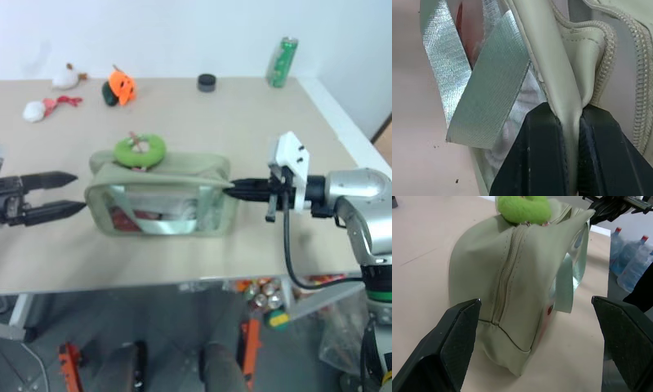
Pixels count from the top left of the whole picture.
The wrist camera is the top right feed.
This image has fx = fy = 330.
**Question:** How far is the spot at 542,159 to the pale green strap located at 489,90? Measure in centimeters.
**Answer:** approx. 6.0 cm

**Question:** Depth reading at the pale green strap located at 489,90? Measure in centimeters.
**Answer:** approx. 12.4 cm

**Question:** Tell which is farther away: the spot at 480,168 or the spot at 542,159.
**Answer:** the spot at 480,168

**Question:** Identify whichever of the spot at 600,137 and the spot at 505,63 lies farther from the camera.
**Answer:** the spot at 505,63

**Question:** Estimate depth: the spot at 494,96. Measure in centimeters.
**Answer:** approx. 12.4 cm

